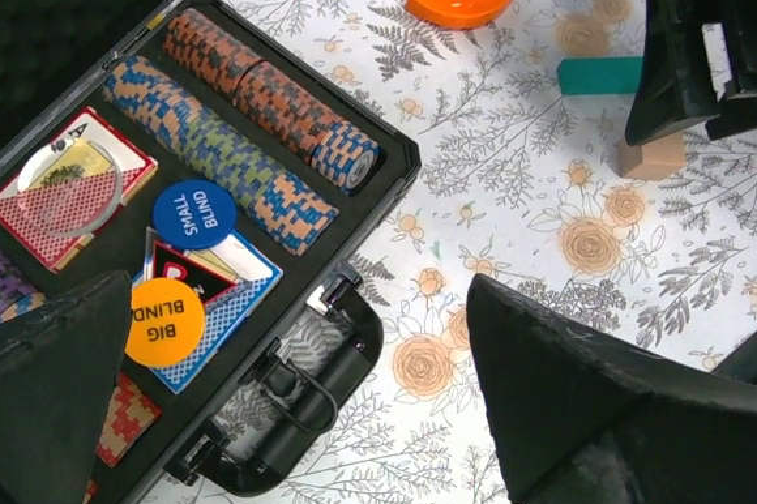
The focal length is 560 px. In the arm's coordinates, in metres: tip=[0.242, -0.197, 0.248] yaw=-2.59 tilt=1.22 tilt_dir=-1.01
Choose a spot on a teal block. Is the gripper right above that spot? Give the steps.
Teal block: pixel (590, 76)
Spot straight below the gripper: (305, 363)
Offset right in the picture ≈ 0.215 m
Offset up in the picture ≈ 0.210 m
Picture right, in the arm's axes = (cos(yaw), sin(yaw)) = (cos(-2.59), sin(-2.59)) = (-0.852, -0.524)
Picture up, in the arm's axes = (-sin(yaw), cos(yaw)) = (0.524, -0.852)
Move = offset right × picture right + offset up × picture up = 0.215 × (-0.852, -0.524) + 0.210 × (0.524, -0.852) = (-0.073, -0.292) m
Goal = tip + move = (0.242, -0.197) + (-0.073, -0.292) = (0.169, -0.489) m
Distance to move = √((-0.073)² + (-0.292)²) = 0.301 m
Lined up (within 0.02 m)? 0.301 ≥ 0.02, so no
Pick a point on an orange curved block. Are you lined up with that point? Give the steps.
Orange curved block: pixel (460, 5)
Spot straight below the gripper: (305, 363)
Offset right in the picture ≈ 0.121 m
Offset up in the picture ≈ 0.273 m
Picture right, in the arm's axes = (cos(yaw), sin(yaw)) = (cos(-2.59), sin(-2.59)) = (-0.852, -0.524)
Picture up, in the arm's axes = (-sin(yaw), cos(yaw)) = (0.524, -0.852)
Move = offset right × picture right + offset up × picture up = 0.121 × (-0.852, -0.524) + 0.273 × (0.524, -0.852) = (0.040, -0.296) m
Goal = tip + move = (0.242, -0.197) + (0.040, -0.296) = (0.282, -0.493) m
Distance to move = √(0.040² + (-0.296)²) = 0.299 m
Lined up (within 0.02 m)? 0.299 ≥ 0.02, so no
